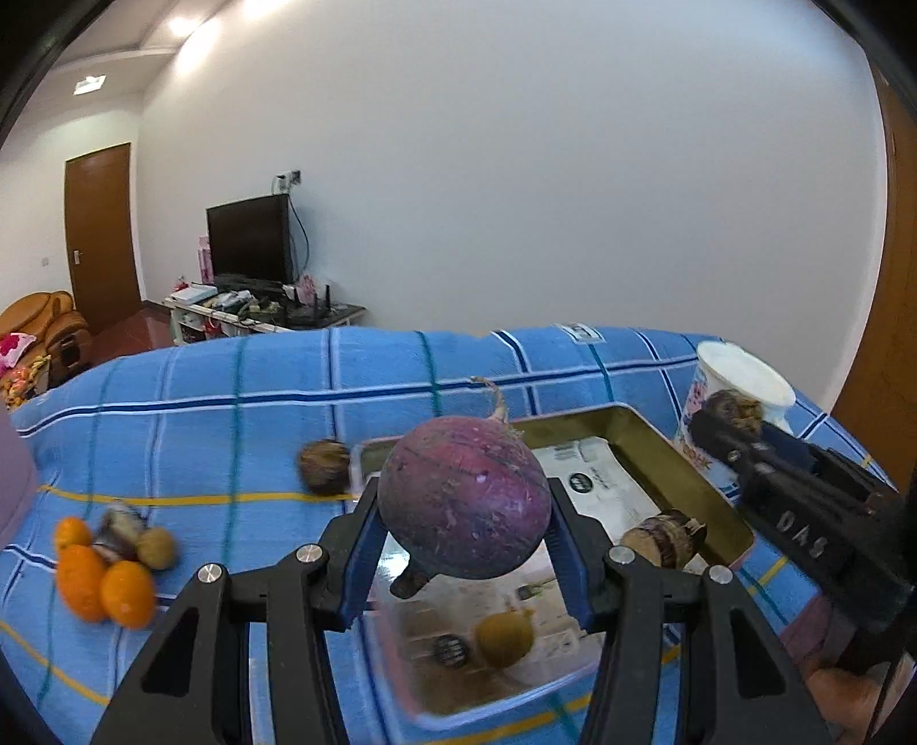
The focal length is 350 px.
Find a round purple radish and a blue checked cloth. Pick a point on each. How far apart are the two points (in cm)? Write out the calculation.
Round purple radish: at (465, 499), depth ≈ 8.1 cm
Blue checked cloth: at (230, 436), depth ≈ 21.9 cm
Offset across the image ≈ 17.2 cm
Depth offset = 21.9 − 8.1 = 13.8 cm
Distance = √(offset across the image² + depth offset²) = √(17.2² + 13.8²) = 22.1 cm
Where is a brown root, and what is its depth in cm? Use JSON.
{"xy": [324, 465], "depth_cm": 20.9}
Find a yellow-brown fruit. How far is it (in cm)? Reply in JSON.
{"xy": [505, 636], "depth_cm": 12.5}
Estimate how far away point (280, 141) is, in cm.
124.3
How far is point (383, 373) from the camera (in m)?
0.263
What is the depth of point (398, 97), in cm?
97.3
